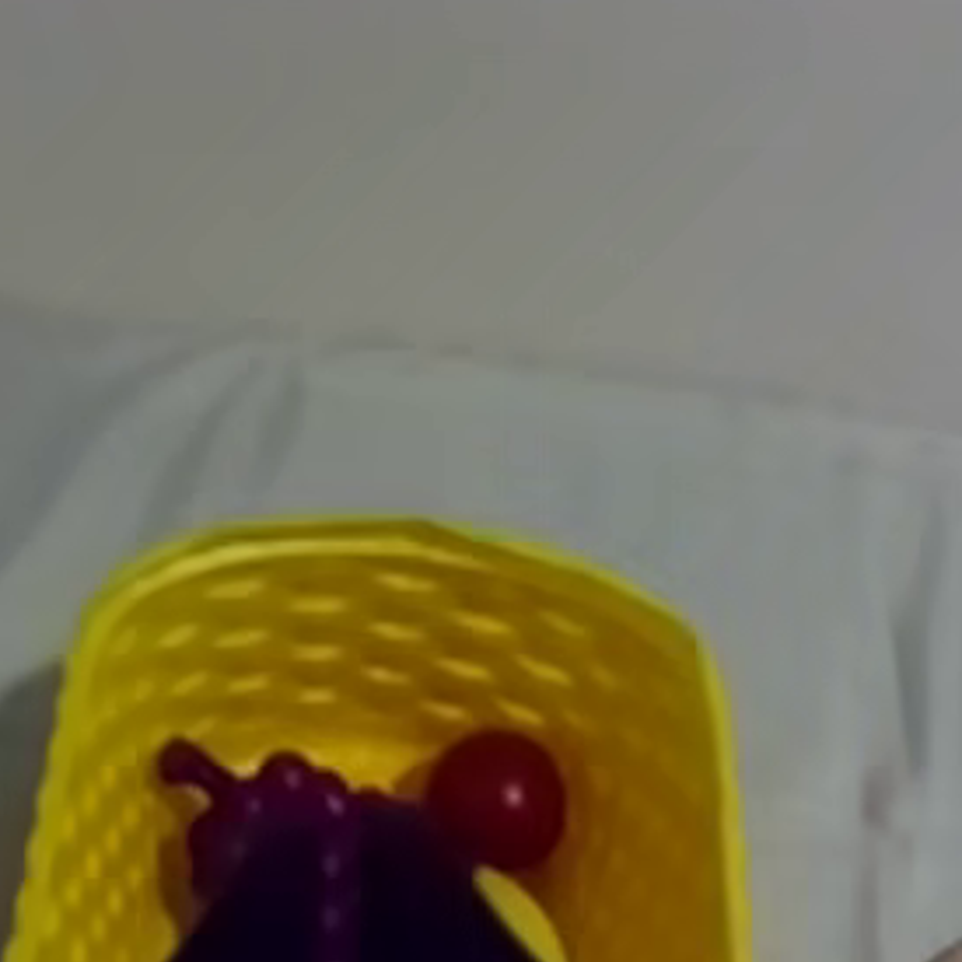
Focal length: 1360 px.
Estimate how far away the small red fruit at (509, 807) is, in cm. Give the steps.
True size ≈ 5.2 cm
Edge pixels: (449, 746), (555, 853)
Apparent size = sqrt((555 - 449)^2 + (853 - 746)^2) = 151 px
Depth = focal length * true size / apparent size = 1360 * 5.2 / 151 = 46.8 cm
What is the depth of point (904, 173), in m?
0.553
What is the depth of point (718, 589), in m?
0.572
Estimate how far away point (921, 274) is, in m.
0.589
